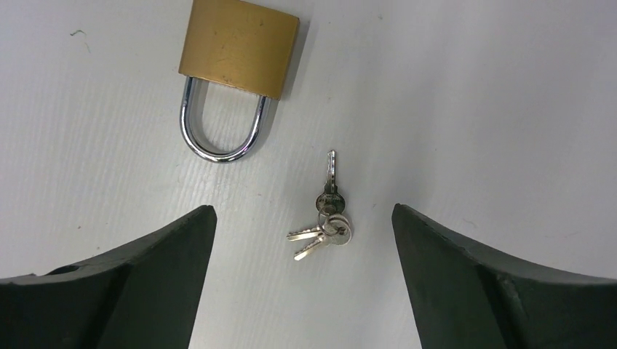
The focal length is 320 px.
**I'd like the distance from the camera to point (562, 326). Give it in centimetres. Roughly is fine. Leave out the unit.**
6

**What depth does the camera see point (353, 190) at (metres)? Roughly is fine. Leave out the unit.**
0.21

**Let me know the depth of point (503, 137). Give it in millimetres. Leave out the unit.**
197

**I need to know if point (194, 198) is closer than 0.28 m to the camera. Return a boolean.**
True

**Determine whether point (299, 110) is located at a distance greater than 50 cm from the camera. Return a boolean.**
False

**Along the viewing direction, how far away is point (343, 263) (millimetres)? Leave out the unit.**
215

